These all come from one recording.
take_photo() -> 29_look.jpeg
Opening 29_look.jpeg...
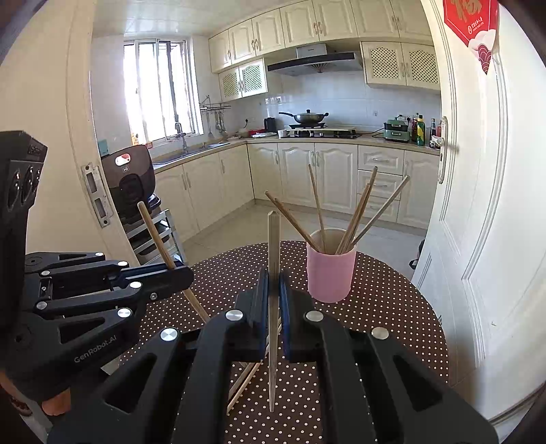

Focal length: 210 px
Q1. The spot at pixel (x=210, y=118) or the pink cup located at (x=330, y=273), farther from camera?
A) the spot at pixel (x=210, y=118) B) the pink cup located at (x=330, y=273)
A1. A

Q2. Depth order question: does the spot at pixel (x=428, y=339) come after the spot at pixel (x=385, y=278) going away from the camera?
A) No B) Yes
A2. A

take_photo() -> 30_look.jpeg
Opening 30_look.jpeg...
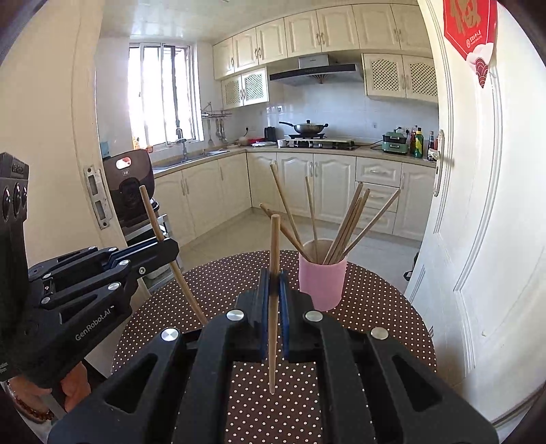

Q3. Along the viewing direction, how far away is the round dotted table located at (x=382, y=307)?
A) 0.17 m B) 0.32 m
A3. B

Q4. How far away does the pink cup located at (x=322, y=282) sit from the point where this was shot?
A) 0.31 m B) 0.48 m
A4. A

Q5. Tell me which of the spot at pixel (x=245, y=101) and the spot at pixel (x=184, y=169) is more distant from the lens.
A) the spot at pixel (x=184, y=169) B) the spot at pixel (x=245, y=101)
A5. B

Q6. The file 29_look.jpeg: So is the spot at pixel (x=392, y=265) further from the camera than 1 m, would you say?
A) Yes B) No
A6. A

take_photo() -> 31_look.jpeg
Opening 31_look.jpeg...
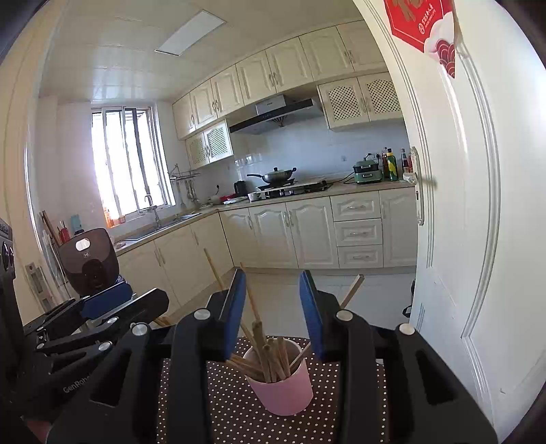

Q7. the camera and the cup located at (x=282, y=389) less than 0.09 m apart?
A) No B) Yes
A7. A

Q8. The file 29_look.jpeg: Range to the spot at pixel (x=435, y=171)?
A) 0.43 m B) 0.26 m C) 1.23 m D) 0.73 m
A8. C

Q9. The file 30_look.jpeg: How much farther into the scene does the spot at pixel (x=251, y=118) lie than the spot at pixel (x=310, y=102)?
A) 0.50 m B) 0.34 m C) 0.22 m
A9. A

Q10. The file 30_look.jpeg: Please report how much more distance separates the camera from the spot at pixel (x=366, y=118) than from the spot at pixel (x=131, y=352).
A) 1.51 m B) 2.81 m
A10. A

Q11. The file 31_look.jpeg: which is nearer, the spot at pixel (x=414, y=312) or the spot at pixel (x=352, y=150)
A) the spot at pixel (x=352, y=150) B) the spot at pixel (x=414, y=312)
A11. B

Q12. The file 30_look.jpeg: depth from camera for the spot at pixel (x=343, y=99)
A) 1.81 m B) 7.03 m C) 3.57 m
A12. A

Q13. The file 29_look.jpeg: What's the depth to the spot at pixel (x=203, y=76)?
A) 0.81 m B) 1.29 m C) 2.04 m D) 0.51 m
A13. C

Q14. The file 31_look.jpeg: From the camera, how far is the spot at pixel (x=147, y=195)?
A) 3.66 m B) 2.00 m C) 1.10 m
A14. B

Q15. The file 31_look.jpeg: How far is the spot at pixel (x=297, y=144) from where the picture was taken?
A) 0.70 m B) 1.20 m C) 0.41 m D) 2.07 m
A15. D

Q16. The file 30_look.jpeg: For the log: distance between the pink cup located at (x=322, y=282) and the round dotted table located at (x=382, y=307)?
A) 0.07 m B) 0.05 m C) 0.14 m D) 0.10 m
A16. C

